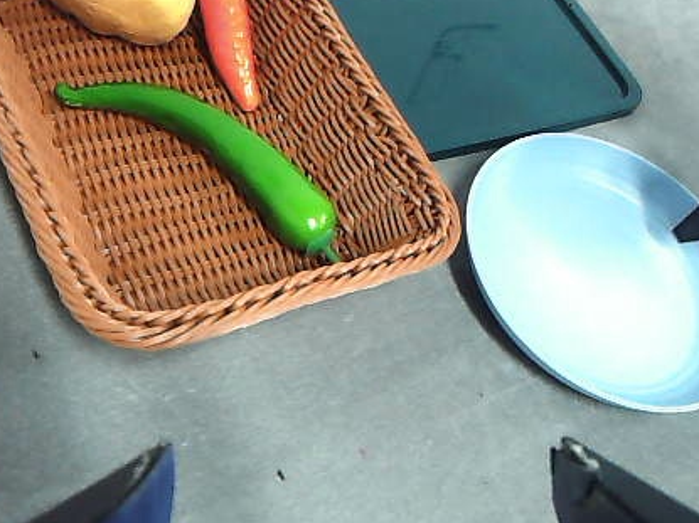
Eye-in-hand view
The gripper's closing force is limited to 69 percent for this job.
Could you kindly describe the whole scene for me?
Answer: A brown woven basket sits on a grey surface, holding a long green pepper, a reddish tapered item and part of a yellowish rounded item. To the right are a dark teal tray and a shallow light blue dish with a dark object at the photo's edge. The tips of a gripper show in the two bottom corners.
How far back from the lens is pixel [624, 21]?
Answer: about 0.647m
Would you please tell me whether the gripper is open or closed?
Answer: Open
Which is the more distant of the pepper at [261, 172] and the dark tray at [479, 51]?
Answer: the dark tray
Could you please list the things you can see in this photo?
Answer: Basket, green pepper, red pepper or carrot-like item, yellowish potato-like item, dark tray, light blue plate
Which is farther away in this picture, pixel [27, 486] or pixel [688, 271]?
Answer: pixel [688, 271]
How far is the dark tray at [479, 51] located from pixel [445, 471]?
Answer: about 0.320m
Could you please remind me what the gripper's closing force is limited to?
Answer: The gripper's closing force is limited to 69 percent.
